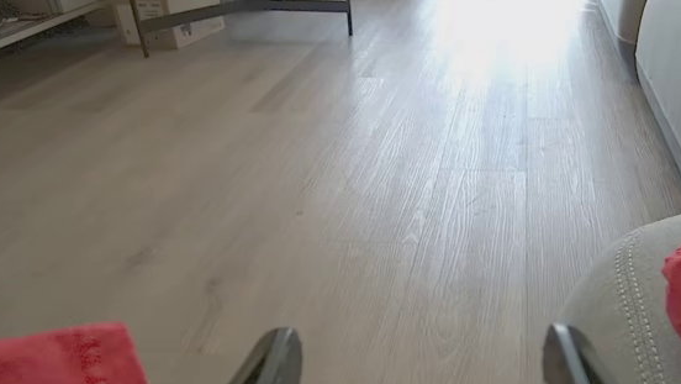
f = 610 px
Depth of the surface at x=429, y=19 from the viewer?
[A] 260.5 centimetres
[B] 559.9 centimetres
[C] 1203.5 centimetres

[A] 260.5 centimetres

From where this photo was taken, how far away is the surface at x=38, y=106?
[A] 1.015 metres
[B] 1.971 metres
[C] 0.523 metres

[B] 1.971 metres

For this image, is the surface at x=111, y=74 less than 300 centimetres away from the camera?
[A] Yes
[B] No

[A] Yes

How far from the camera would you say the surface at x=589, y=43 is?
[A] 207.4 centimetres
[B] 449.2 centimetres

[A] 207.4 centimetres

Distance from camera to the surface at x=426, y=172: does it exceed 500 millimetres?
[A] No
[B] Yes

[B] Yes

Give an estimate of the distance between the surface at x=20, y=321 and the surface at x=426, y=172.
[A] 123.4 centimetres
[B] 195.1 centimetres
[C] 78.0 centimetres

[C] 78.0 centimetres

